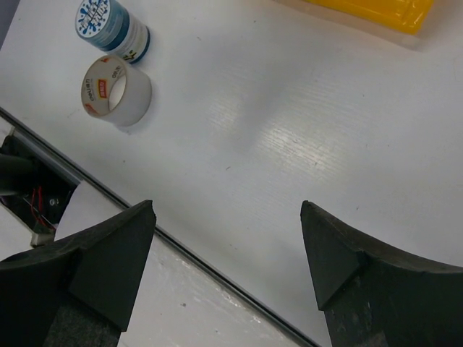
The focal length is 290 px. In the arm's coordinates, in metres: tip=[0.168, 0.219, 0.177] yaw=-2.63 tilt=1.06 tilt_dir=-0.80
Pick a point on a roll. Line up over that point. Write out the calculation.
Roll: pixel (108, 69)
Spot straight below the gripper: (297, 208)
Error right in the image ≈ -0.250 m
Error up in the image ≈ 0.190 m
Image right, in the arm's axes = (cos(yaw), sin(yaw)) = (cos(-2.63), sin(-2.63)) = (-0.872, -0.490)
Image up, in the arm's axes = (-sin(yaw), cos(yaw)) = (0.490, -0.872)
Move = error right × image right + error up × image up = -0.250 × (-0.872, -0.490) + 0.190 × (0.490, -0.872) = (0.311, -0.043) m
Goal = tip + move = (0.168, 0.219) + (0.311, -0.043) = (0.479, 0.176) m
Distance to move = √(0.311² + (-0.043)²) = 0.314 m
Already lined up (within 0.02 m)? 0.314 ≥ 0.02, so no
